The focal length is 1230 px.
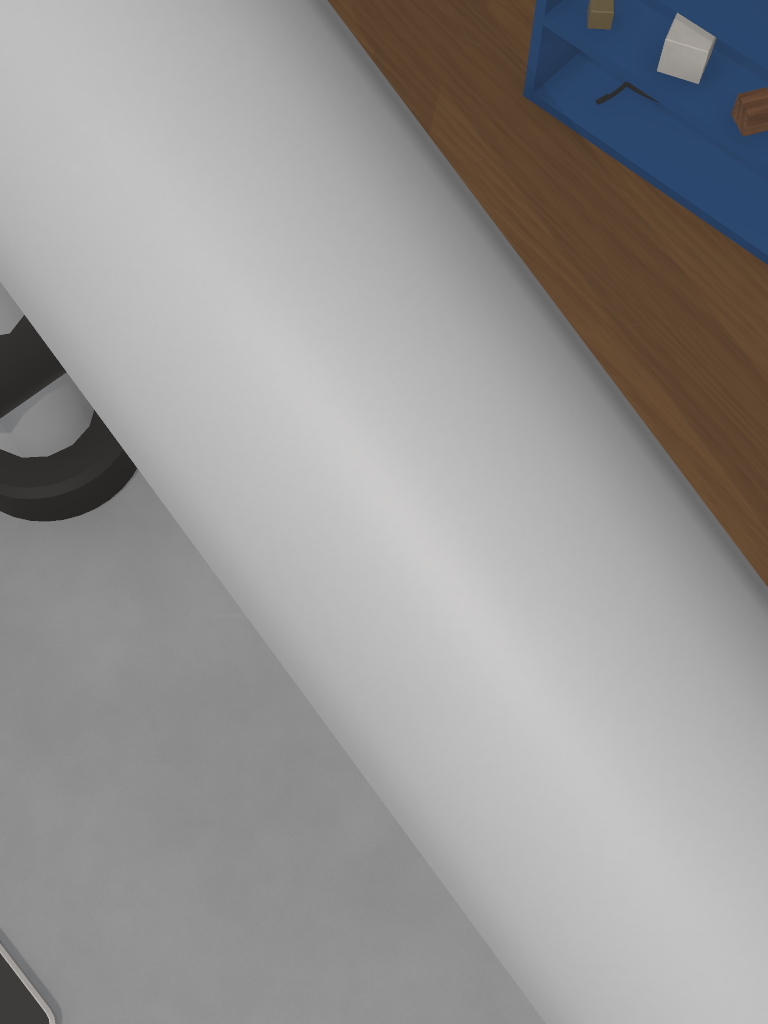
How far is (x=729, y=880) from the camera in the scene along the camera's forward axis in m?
0.130

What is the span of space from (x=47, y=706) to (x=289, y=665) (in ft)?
1.482

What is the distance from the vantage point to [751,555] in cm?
145.1

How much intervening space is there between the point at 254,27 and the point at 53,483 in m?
0.465

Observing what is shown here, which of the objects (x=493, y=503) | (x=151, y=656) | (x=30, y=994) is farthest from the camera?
(x=151, y=656)

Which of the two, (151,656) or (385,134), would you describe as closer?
(385,134)

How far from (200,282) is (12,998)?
18.22 inches

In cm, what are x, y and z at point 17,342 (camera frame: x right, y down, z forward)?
(-14.8, -6.9, 49.8)

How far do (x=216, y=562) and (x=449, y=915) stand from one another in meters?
0.422

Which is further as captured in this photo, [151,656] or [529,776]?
[151,656]

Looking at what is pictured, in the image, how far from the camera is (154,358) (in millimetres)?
138

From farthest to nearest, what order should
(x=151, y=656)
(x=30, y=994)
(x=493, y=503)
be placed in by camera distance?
(x=151, y=656), (x=30, y=994), (x=493, y=503)

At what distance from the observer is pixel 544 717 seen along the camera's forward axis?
132mm

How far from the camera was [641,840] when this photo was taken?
0.430ft

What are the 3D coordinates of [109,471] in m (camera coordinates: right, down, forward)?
(-0.132, -0.019, 0.590)

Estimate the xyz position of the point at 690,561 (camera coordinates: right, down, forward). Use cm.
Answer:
(3.5, 0.6, 13.9)

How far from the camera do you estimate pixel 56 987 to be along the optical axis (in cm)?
52.3

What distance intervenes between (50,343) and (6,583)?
0.470 metres

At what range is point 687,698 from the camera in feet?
0.435

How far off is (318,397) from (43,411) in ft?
1.459

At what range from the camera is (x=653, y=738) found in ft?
0.430

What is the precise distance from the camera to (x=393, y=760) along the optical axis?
0.142 metres
